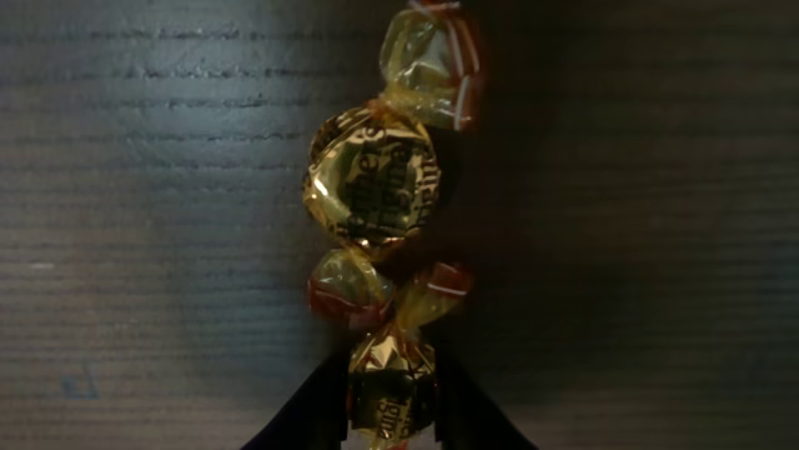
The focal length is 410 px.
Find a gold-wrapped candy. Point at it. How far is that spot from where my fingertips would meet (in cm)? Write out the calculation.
Where the fingertips would meet: pixel (398, 354), depth ≈ 9.9 cm
Gold-wrapped candy: pixel (370, 195), depth ≈ 6.4 cm
Ahead = object depth − fingertip depth = 6.4 − 9.9 = -3.5 cm
Right of the fingertips ≈ -0.5 cm
Down from the fingertips ≈ -3.6 cm
Straight-line distance = √(ahead² + right² + down²) = √((-3.5)² + (-0.5)² + (-3.6)²) = 5.0 cm
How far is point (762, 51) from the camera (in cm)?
7.2
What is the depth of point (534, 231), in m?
0.084
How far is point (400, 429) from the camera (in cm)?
7.9
